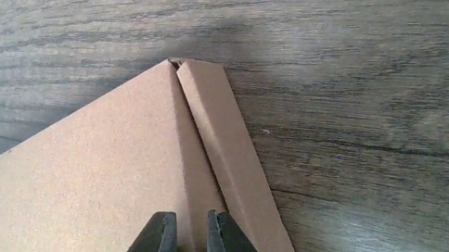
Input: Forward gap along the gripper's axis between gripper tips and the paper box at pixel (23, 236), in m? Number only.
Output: 0.031
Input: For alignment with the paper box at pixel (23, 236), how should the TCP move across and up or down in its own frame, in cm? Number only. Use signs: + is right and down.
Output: (-6.4, 3.4)
